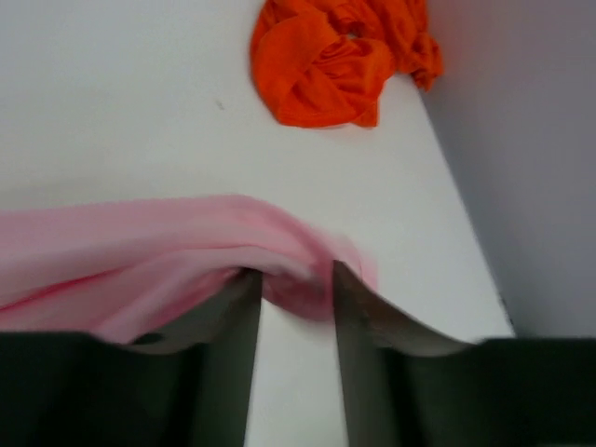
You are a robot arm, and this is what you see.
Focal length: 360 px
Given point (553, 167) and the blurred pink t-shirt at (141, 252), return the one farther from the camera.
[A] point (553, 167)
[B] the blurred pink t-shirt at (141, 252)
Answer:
[A] point (553, 167)
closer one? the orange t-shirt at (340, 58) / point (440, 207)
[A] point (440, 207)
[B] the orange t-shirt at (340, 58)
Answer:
[B] the orange t-shirt at (340, 58)
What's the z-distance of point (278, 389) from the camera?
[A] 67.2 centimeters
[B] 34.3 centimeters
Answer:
[B] 34.3 centimeters
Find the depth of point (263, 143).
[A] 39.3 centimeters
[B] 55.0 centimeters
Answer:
[A] 39.3 centimeters
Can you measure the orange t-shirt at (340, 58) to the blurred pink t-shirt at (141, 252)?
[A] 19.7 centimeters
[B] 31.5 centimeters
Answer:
[B] 31.5 centimeters
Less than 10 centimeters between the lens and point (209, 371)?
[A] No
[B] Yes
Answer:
[B] Yes
